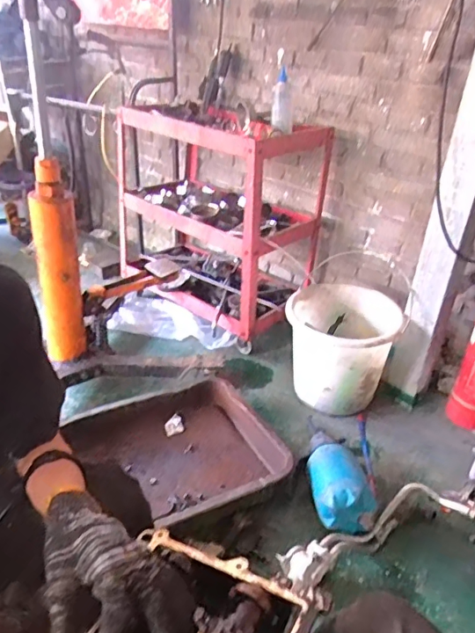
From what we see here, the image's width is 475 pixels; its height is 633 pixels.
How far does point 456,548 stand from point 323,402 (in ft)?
1.691

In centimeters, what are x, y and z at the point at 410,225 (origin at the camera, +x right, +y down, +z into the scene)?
(54.8, -28.9, 157.6)

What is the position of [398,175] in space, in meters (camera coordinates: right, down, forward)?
(0.534, -0.469, 1.651)

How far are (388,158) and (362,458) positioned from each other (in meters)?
0.968

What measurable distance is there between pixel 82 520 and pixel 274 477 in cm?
80.8

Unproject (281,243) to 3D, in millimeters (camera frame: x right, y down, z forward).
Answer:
(168, -284, 1921)

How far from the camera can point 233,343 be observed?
1803 millimetres

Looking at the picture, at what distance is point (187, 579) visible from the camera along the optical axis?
19.88 inches

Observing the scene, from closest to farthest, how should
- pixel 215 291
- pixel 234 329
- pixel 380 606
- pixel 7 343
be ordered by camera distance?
1. pixel 380 606
2. pixel 7 343
3. pixel 234 329
4. pixel 215 291

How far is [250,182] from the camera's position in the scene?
4.929 ft

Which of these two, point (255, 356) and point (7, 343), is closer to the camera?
point (7, 343)

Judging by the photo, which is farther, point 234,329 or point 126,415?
point 234,329

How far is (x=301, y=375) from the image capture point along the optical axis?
1566 mm

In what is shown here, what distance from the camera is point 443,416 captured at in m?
1.619

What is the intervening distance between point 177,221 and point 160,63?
0.814m

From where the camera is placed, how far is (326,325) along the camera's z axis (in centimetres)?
166.4

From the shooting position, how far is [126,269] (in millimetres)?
2110

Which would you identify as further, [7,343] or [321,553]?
[321,553]

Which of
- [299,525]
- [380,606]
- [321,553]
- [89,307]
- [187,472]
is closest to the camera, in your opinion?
[380,606]

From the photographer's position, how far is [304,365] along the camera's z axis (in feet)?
5.077

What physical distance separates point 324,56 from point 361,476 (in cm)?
131.3

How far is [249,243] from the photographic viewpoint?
5.197ft

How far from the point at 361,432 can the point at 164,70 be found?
5.586 feet
